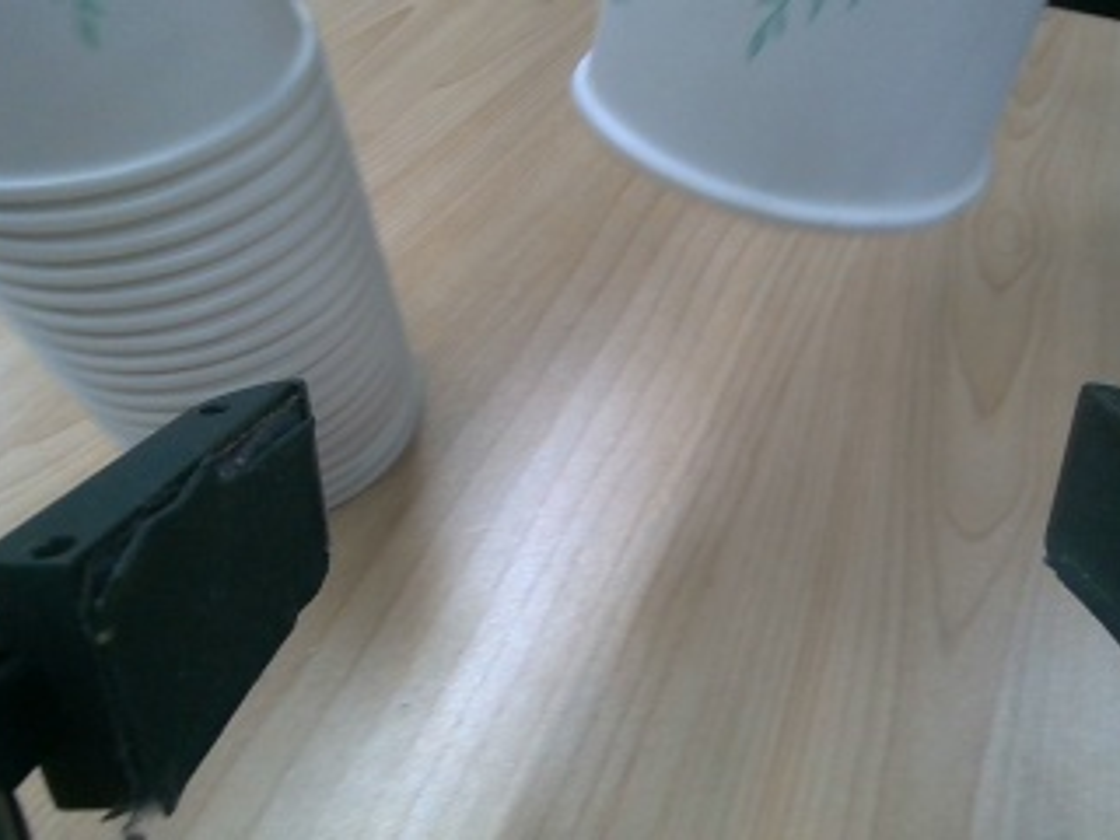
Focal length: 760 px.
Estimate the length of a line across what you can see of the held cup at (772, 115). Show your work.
Physical size ≈ 6.1 cm
Edges: (586, 115), (999, 115)
Size in the image = 999 − 586 = 413 px
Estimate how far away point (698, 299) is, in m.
0.242
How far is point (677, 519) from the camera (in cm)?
19.2
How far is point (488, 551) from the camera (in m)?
0.184
